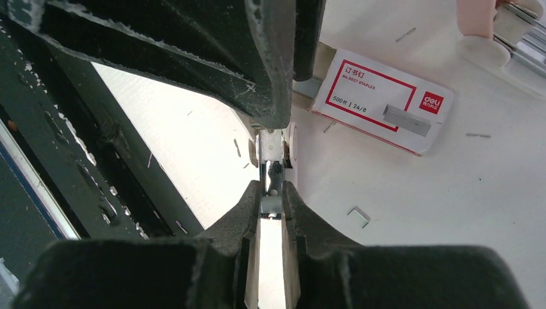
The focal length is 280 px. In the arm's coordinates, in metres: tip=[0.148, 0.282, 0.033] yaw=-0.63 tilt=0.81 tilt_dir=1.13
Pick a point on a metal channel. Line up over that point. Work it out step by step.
Metal channel: pixel (271, 154)
Going straight down, the gripper lands at: (281, 176)
Offset right in the picture ≈ -0.002 m
Offset up in the picture ≈ 0.017 m
Picture right, in the arm's axes = (cos(yaw), sin(yaw)) = (cos(-0.63), sin(-0.63)) = (0.808, -0.589)
Picture up, in the arm's axes = (-sin(yaw), cos(yaw)) = (0.589, 0.808)
Move = offset right × picture right + offset up × picture up = -0.002 × (0.808, -0.589) + 0.017 × (0.589, 0.808) = (0.008, 0.015) m
Target = tip + move = (0.148, 0.282) + (0.008, 0.015) = (0.156, 0.297) m
Length of the move = √(0.008² + 0.015²) = 0.017 m
Lined up before the move (within 0.02 m)? 0.017 < 0.02, so yes
